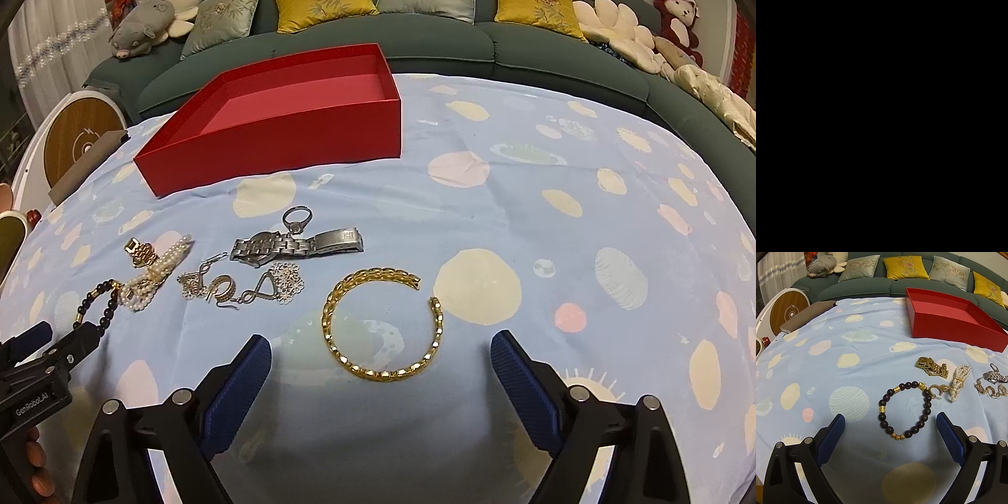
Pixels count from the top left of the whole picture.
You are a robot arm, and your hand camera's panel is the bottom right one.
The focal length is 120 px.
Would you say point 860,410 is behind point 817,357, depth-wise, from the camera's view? no
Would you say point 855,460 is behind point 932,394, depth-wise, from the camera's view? no
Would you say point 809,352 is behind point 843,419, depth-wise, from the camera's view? yes
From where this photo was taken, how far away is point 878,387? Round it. 6 inches
